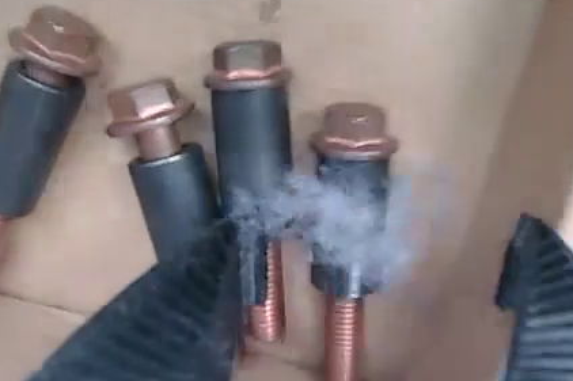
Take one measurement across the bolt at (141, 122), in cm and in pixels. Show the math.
True size ~ 1.9 cm
Edges: (107, 132), (190, 110)
Size in the image = sqrt((190 - 107)**2 + (132 - 110)**2) = 86 px
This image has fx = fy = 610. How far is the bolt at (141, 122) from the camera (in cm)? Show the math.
Depth = focal length * true size / size in the image = 610 * 1.9 / 86 = 13.5 cm
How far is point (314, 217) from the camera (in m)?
0.15
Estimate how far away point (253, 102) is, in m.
0.14
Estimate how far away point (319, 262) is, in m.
0.15
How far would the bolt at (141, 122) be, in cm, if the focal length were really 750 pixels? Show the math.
Depth = focal length * true size / size in the image = 750 * 1.9 / 86 = 16.6 cm
